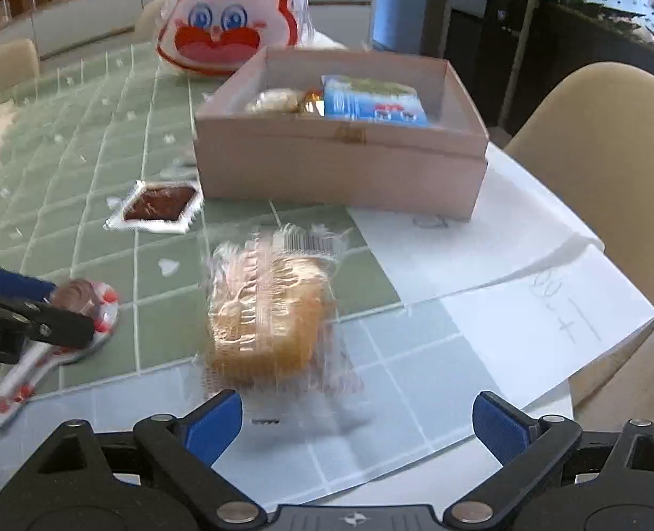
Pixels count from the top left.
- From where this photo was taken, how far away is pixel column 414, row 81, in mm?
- around 383 millimeters
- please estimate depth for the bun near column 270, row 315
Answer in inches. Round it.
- around 6 inches
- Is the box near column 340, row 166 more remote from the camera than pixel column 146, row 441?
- yes
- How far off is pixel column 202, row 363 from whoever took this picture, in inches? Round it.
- around 7 inches
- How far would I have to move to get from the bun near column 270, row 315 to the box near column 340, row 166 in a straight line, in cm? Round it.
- around 13 centimeters
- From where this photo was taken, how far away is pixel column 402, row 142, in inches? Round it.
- around 10 inches
